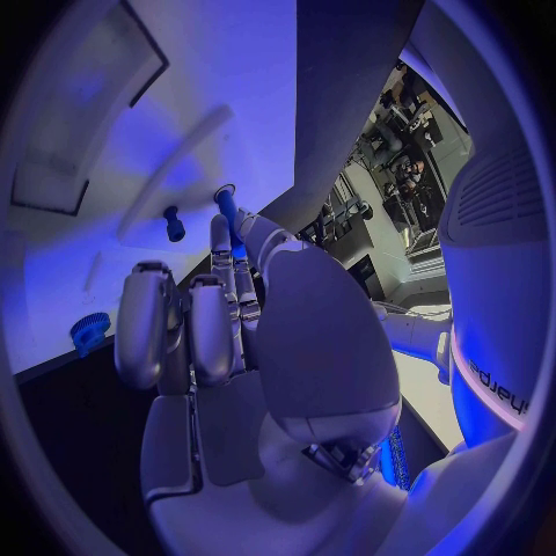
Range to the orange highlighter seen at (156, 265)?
Can't see any orange highlighter

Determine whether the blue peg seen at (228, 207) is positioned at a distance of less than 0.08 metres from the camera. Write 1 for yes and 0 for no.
0

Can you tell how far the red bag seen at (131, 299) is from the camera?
Not visible

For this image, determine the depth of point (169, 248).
0.144 metres

